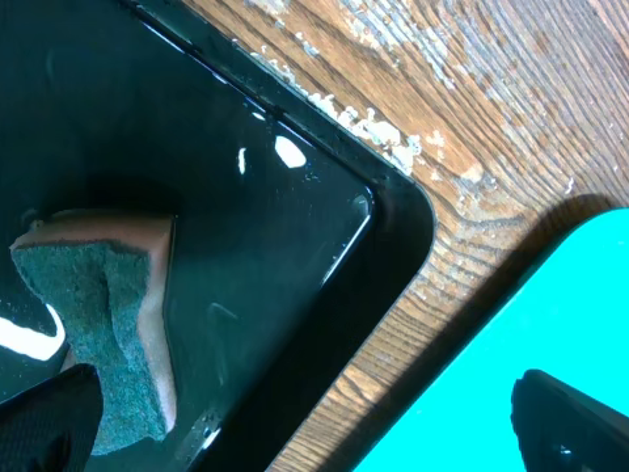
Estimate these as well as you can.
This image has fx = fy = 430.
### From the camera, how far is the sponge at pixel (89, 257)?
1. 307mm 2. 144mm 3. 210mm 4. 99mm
2

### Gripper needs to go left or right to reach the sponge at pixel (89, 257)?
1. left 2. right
1

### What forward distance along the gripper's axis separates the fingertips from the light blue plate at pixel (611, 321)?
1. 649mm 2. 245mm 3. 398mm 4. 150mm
4

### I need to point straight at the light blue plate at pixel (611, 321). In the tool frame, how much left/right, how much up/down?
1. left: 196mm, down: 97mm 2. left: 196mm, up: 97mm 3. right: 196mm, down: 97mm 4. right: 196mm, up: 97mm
3

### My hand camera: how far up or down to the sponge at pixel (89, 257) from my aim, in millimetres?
Up: 2mm.

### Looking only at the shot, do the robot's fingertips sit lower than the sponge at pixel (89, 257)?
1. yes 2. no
1

